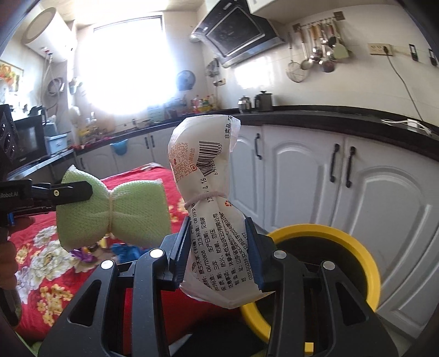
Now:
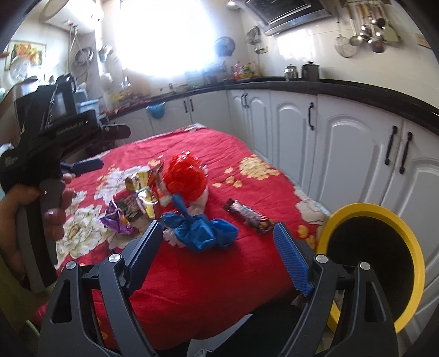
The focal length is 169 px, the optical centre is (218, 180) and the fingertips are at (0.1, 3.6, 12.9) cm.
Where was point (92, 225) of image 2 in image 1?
[62, 254]
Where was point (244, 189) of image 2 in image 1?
[180, 223]
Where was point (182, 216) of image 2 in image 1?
[124, 246]
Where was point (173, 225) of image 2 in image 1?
[118, 253]
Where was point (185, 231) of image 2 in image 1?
[125, 256]
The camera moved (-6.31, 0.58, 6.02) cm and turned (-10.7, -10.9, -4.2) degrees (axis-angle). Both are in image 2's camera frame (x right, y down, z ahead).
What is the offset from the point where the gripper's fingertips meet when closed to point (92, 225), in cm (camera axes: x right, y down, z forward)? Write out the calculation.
Same point in image 1: (62, 254)
Lens distortion: too large to triangulate
Estimated depth ≈ 24.2 cm
Right of the camera ≈ -23.6 cm
Down from the camera ≈ 8.5 cm
From the fingertips = (right, down, depth) − fingertips = (-23.6, 8.5, 24.2) − (0.1, 3.6, 12.9) = (-23.7, 4.9, 11.3) cm
Between the fingers? no
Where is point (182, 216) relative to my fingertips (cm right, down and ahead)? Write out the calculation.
Same point in image 1: (124, 246)
Lens distortion: too large to triangulate
Estimated depth ≈ 19.6 cm
Right of the camera ≈ -4.3 cm
Down from the camera ≈ 4.3 cm
From the fingertips = (right, down, depth) − fingertips = (-4.3, 4.3, 19.6) − (0.1, 3.6, 12.9) = (-4.4, 0.7, 6.7) cm
Between the fingers? no
